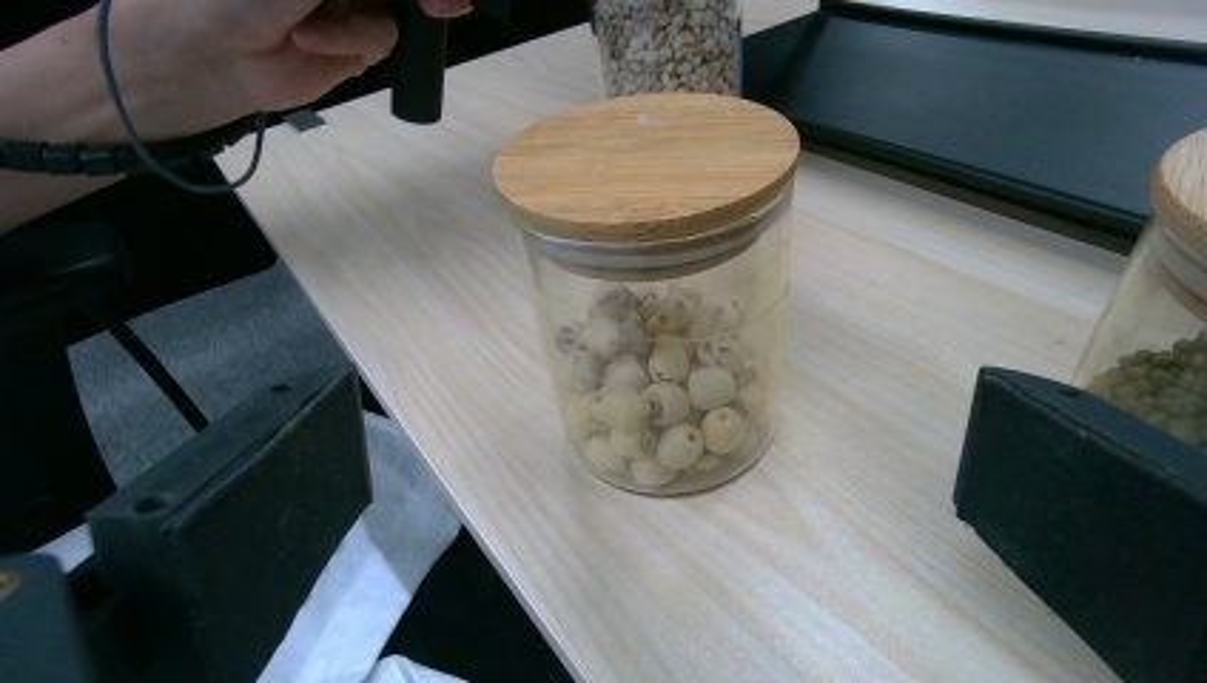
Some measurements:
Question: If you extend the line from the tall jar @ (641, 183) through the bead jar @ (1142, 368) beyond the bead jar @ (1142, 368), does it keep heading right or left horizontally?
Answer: right

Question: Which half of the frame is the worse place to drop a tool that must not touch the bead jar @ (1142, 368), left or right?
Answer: right

